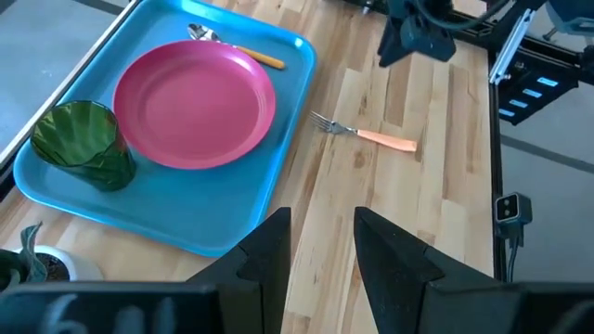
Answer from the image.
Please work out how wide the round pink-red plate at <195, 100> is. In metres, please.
~0.248m
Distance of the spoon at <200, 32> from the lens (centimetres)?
~56.3cm
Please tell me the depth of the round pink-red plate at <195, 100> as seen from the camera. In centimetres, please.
~51.2cm
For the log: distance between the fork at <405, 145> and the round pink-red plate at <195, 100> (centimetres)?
~38.4cm
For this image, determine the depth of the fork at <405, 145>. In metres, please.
~0.559m
